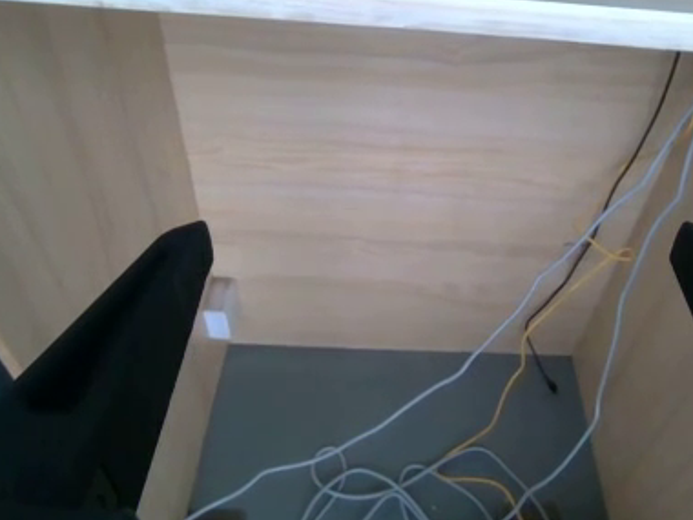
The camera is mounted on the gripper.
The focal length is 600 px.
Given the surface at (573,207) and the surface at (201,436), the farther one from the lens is the surface at (201,436).
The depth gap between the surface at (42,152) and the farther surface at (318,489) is 50 centimetres.
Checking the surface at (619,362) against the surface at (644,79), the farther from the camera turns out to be the surface at (619,362).
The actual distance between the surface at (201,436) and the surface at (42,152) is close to 67 centimetres.
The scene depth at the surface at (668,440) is 82 centimetres.
